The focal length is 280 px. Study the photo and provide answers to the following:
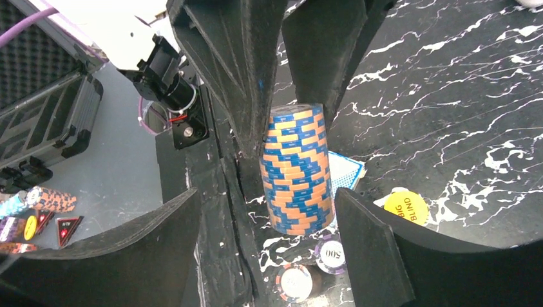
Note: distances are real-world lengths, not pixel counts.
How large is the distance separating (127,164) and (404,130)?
494 millimetres

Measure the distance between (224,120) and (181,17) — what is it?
377 millimetres

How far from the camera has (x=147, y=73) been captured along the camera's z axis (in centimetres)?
41.1

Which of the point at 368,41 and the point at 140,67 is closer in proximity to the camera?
the point at 368,41

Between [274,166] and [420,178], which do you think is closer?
[274,166]

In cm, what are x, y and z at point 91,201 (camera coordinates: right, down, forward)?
(-34.9, 9.3, 53.9)

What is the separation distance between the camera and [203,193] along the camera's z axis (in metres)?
0.458

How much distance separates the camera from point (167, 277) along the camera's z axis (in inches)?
3.88

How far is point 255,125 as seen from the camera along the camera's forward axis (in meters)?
0.132

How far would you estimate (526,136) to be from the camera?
326mm

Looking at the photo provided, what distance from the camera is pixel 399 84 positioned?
1.339 ft

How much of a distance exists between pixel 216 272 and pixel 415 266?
1.243ft

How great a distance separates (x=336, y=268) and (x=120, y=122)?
21.24 inches

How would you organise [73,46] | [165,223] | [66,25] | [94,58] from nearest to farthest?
[165,223], [66,25], [73,46], [94,58]

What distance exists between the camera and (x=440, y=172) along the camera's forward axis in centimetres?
34.3

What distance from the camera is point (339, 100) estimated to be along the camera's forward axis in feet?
0.505

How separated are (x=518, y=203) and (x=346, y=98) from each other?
246mm

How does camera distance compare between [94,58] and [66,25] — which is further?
[94,58]

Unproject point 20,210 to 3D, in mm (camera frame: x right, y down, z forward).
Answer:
(-517, 117, 570)

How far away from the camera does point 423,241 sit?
0.073 metres

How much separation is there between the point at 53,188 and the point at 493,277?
29.31 inches

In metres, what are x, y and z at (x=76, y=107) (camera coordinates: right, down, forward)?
(-0.403, -0.096, 0.573)

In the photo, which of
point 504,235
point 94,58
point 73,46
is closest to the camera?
point 504,235
